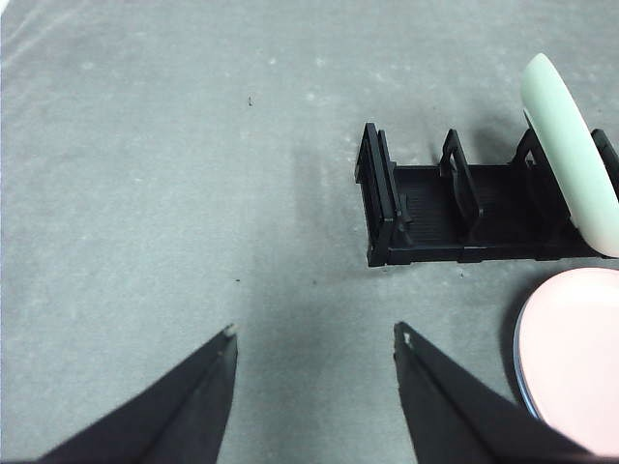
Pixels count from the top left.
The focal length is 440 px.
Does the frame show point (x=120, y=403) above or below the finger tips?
In the frame, point (x=120, y=403) is below the finger tips.
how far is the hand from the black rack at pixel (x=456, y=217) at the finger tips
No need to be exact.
The black rack at pixel (x=456, y=217) is 36 centimetres away.
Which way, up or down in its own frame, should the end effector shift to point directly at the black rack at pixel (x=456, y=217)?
To aim directly at the black rack at pixel (x=456, y=217), the end effector must shift, in its own frame, down.
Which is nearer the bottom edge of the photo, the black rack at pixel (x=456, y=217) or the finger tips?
The finger tips are nearer the bottom of the photo than the black rack at pixel (x=456, y=217).
